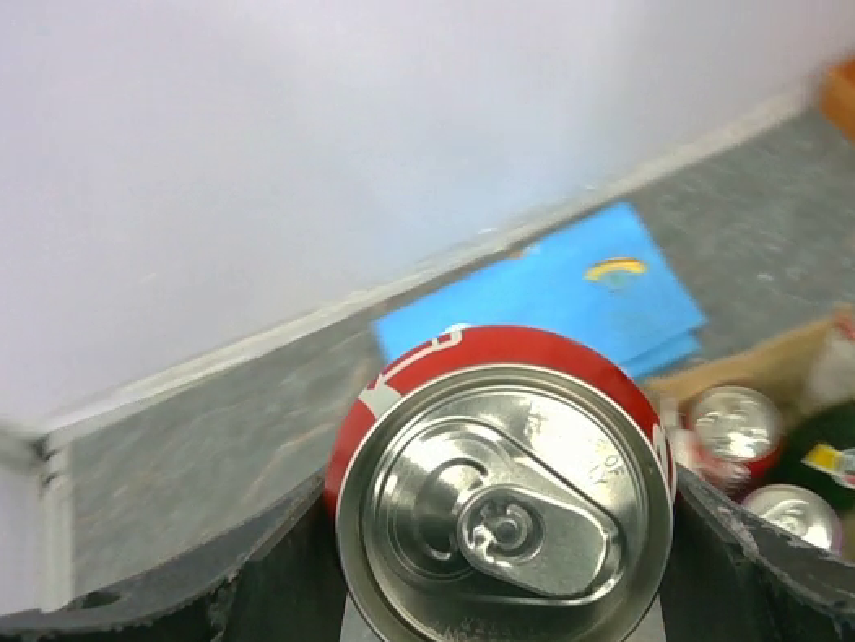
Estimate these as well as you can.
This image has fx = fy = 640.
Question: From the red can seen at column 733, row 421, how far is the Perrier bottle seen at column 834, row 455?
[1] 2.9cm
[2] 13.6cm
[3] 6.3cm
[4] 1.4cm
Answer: 3

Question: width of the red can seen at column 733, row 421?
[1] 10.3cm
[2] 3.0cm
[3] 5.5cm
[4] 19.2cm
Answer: 3

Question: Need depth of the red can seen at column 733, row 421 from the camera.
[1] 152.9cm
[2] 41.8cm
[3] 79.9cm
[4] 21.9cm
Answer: 2

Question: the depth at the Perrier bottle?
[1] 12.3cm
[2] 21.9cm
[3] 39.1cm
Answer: 3

